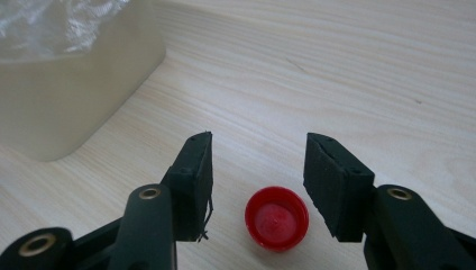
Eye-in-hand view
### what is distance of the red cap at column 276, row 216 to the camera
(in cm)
The red cap at column 276, row 216 is at a depth of 14 centimeters.

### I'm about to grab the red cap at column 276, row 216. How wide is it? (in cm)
The red cap at column 276, row 216 has a width of 3 centimeters.

